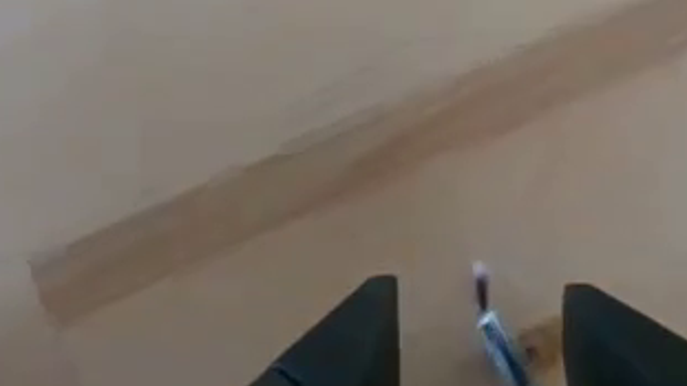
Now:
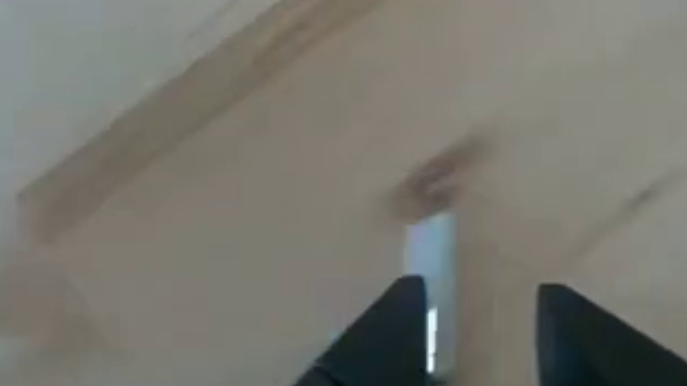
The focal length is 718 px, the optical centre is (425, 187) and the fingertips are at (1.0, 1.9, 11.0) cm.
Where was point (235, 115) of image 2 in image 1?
[312, 225]
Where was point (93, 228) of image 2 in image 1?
[116, 319]
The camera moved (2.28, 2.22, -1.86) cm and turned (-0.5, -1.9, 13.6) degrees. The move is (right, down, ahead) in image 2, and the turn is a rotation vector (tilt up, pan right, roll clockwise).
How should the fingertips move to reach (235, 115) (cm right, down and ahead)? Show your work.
Same point in image 1: (312, 225)
Lens distortion: small
Corrected for the turn = (312, 225) rotated by (0.5, 1.9, -13.6) degrees = (347, 241)
Shift in y = 241 - 115 = 126 px
Pixels from centre = 241 - 187 = 54 px
Depth = (focal length * move down - pixels from centre * move ahead) / shift = (718 * 2.22 - 54 * (-1.86)) / 126 = (1593.96 - (-100.44)) / 126 = 1694.4 / 126 = 13.4 cm
Right of the camera = (x - centre x) * depth / focal length = (235 - 425) * 13.4 / 718 = -3.5 cm
Down from the camera = (y - centre y) * depth / focal length = (115 - 187) * 13.4 / 718 = -1.3 cm
Offset = (right, down, depth) - fingertips = (-3.5, -1.3, 13.4) - (1.0, 1.9, 11.0) = (-4.5, -3.2, 2.4) cm
Between the fingers? no
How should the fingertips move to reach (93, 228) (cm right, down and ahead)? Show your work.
Same point in image 1: (116, 319)
Lens distortion: small
Corrected for the turn = (116, 319) rotated by (0.5, 1.9, -13.6) degrees = (182, 376)
Shift in y = 376 - 228 = 148 px
Pixels from centre = 376 - 187 = 189 px
Depth = (focal length * move down - pixels from centre * move ahead) / shift = (718 * 2.22 - 189 * (-1.86)) / 148 = (1593.96 - (-351.54)) / 148 = 1945.5 / 148 = 13.1 cm
Right of the camera = (x - centre x) * depth / focal length = (93 - 425) * 13.1 / 718 = -6.1 cm
Down from the camera = (y - centre y) * depth / focal length = (228 - 187) * 13.1 / 718 = 0.7 cm
Offset = (right, down, depth) - fingertips = (-6.1, 0.7, 13.1) - (1.0, 1.9, 11.0) = (-7.1, -1.2, 2.1) cm
Between the fingers? no
